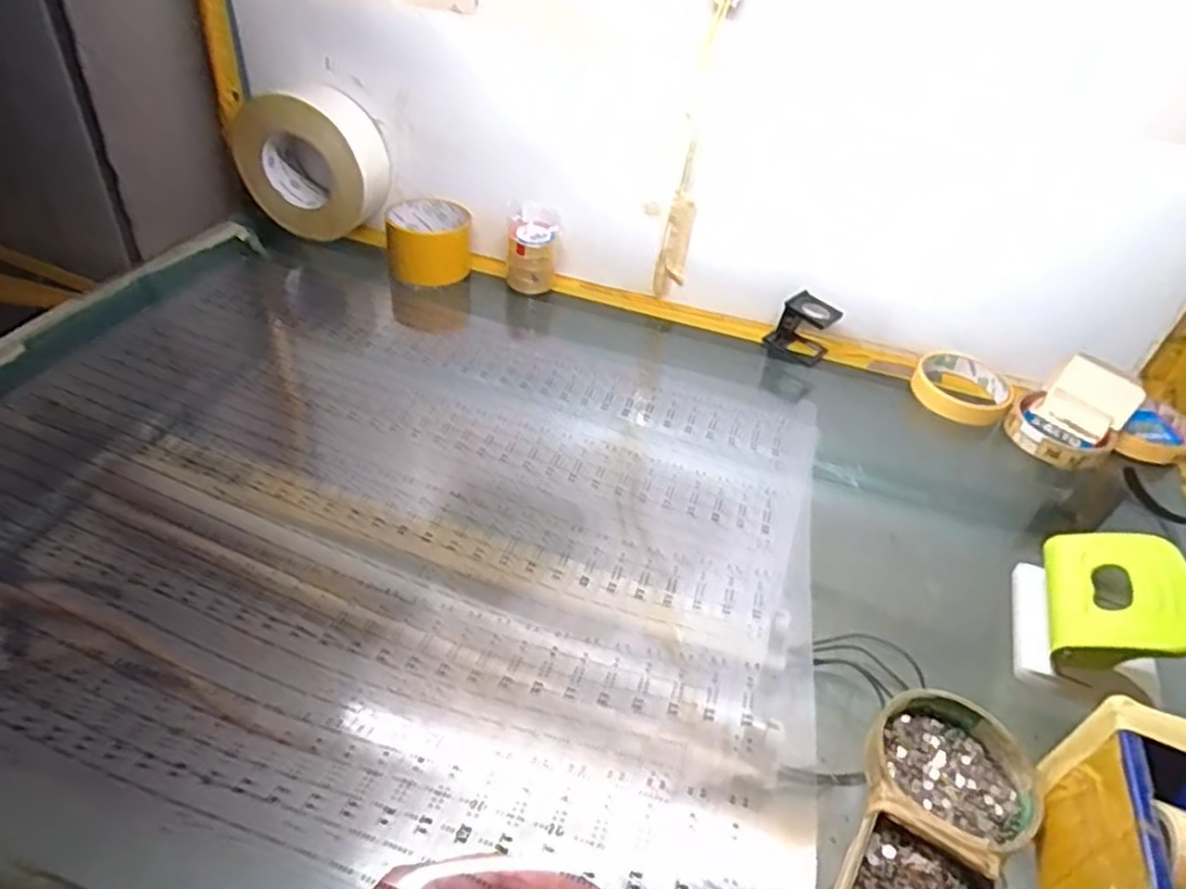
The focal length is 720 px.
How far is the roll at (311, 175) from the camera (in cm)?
70.6
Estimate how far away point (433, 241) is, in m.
0.70
